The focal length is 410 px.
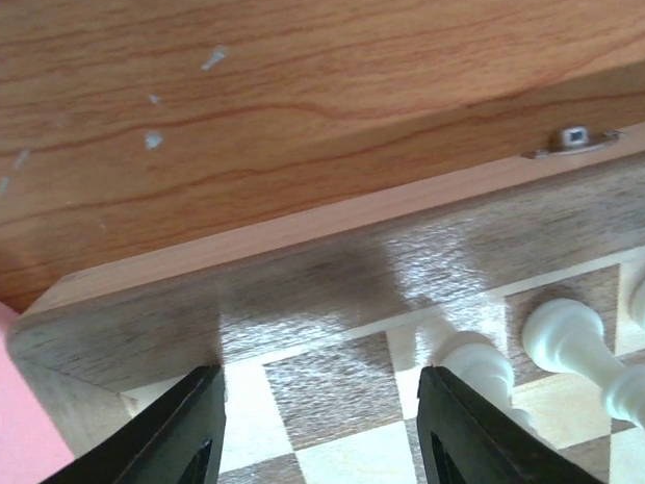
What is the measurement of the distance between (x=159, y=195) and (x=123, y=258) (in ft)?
0.068

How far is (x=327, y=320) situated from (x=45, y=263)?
0.248 ft

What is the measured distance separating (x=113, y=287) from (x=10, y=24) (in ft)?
0.198

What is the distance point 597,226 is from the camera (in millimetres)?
96

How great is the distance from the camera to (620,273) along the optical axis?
0.102 meters

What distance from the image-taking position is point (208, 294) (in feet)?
0.289

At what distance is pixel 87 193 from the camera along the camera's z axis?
3.96 inches

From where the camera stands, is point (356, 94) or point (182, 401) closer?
point (182, 401)

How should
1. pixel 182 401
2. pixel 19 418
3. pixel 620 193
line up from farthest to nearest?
pixel 19 418 > pixel 620 193 > pixel 182 401

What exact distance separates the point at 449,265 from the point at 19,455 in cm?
13.8

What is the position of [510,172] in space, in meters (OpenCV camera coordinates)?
(0.047, -0.017, 0.101)

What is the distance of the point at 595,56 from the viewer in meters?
0.106

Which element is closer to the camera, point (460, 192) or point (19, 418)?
point (460, 192)

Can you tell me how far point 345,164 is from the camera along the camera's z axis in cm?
10.7

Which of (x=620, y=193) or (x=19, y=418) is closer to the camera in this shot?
(x=620, y=193)

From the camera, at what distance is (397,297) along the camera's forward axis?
95 millimetres

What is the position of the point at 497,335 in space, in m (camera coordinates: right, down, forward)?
(0.045, 0.024, 0.103)

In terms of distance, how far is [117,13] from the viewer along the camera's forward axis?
0.289 ft

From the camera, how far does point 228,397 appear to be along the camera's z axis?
0.322 feet

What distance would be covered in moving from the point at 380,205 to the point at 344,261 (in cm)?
1.9

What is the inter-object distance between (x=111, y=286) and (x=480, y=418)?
0.080 metres

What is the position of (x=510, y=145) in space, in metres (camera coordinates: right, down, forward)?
(0.051, -0.027, 0.111)

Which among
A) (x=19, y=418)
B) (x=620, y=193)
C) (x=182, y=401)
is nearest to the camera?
(x=182, y=401)
